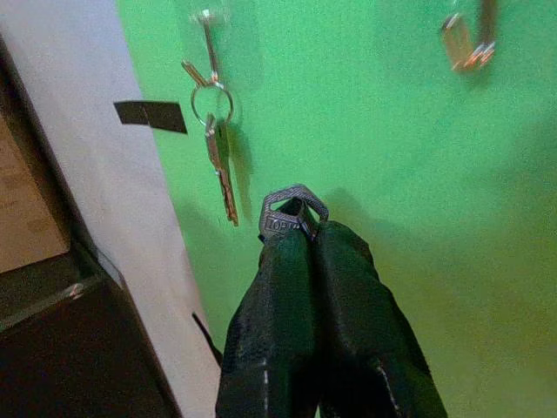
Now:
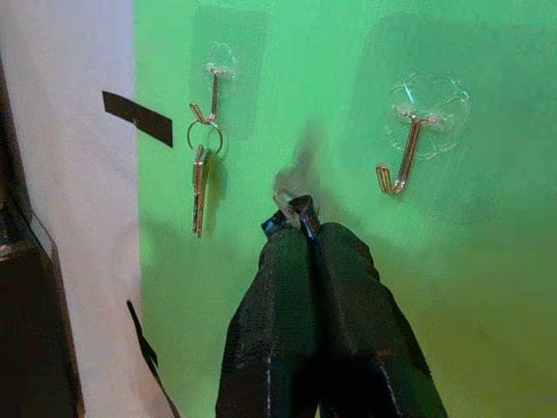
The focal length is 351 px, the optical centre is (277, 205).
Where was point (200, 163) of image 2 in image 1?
[211, 132]
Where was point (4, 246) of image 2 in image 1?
[77, 284]
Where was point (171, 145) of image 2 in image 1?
[185, 132]
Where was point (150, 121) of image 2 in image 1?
[161, 114]
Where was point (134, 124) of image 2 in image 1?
[149, 125]
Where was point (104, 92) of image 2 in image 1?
[115, 104]
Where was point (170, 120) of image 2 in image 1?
[177, 104]
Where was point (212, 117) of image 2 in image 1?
[215, 76]
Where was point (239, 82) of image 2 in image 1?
[233, 22]
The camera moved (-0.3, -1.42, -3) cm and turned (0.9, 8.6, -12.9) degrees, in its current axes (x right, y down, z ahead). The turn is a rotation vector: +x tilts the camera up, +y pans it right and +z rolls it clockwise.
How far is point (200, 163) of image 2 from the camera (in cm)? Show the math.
In image 1: (211, 132)
Lens distortion: small
Corrected for the turn = (211, 132) rotated by (-0.9, -8.6, 12.9) degrees = (174, 116)
Disparity in y = 116 - 163 = -47 px
Pixels from centre = 116 - 205 = -89 px
Depth = (focal length × move down - pixels from centre × move ahead) / disparity = (351 × (-1.42) - (-89) × (-3)) / (-47) = (-498.42 - 267) / (-47) = -765.42 / (-47) = 16.3 cm
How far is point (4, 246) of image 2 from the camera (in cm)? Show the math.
In image 1: (77, 284)
Lens distortion: small
Corrected for the turn = (77, 284) rotated by (-0.9, -8.6, 12.9) degrees = (-16, 240)
Disparity in x = -16 - 4 = -20 px
Pixels from centre = -16 - 277 = -293 px
Depth = (focal length × move right - pixels from centre × move ahead) / disparity = (351 × (-0.3) - (-293) × (-3)) / (-20) = (-105.3 - 879) / (-20) = -984.3 / (-20) = 49.2 cm
